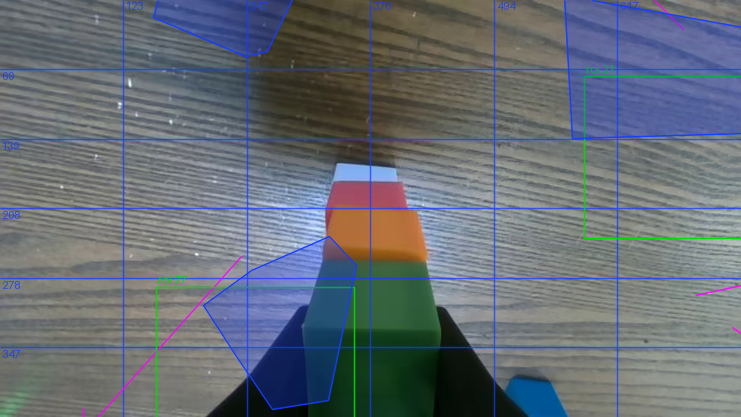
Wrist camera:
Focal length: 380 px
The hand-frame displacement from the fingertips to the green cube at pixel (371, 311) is 0 millimeters to the right, 15 millimeters up and 10 millimeters back.
